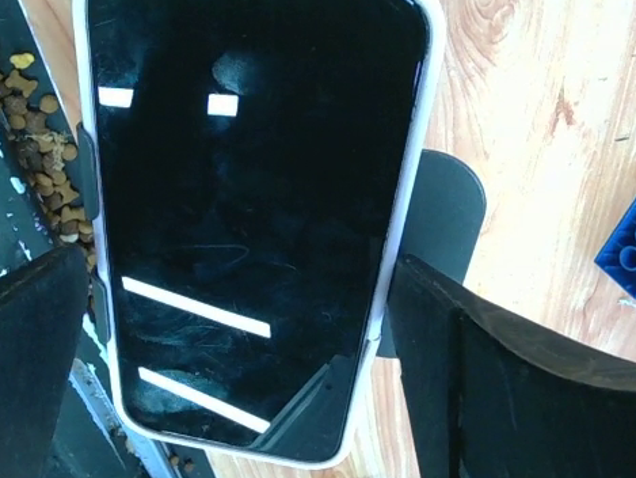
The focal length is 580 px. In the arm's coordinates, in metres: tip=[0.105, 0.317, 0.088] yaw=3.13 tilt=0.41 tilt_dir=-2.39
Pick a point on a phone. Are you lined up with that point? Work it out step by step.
Phone: at (261, 49)
Where the gripper would land: (234, 258)
Error right in the picture ≈ 0.005 m
Error up in the picture ≈ 0.058 m
Picture right, in the arm's axes = (cos(yaw), sin(yaw)) = (cos(3.13), sin(3.13)) = (-1.000, 0.012)
Picture up, in the arm's axes = (-sin(yaw), cos(yaw)) = (-0.012, -1.000)
Move = error right × picture right + error up × picture up = 0.005 × (-1.000, 0.012) + 0.058 × (-0.012, -1.000) = (-0.006, -0.058) m
Target = tip + move = (0.105, 0.317) + (-0.006, -0.058) = (0.099, 0.259) m
Distance to move = √((-0.006)² + (-0.058)²) = 0.058 m
Lined up (within 0.02 m)? 0.058 ≥ 0.02, so no
